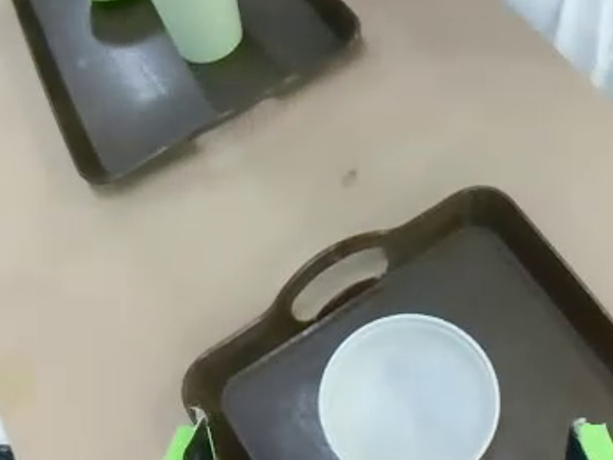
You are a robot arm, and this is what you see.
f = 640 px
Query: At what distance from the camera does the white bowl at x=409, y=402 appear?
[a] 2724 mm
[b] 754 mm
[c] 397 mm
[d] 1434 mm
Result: [c] 397 mm
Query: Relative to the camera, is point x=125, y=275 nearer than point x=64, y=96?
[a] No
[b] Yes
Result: [b] Yes
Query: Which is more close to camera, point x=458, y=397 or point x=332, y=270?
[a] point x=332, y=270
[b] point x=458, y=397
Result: [b] point x=458, y=397
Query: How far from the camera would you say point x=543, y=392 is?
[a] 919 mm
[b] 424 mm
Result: [b] 424 mm
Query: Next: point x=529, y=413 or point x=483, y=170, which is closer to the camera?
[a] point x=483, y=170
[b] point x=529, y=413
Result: [b] point x=529, y=413
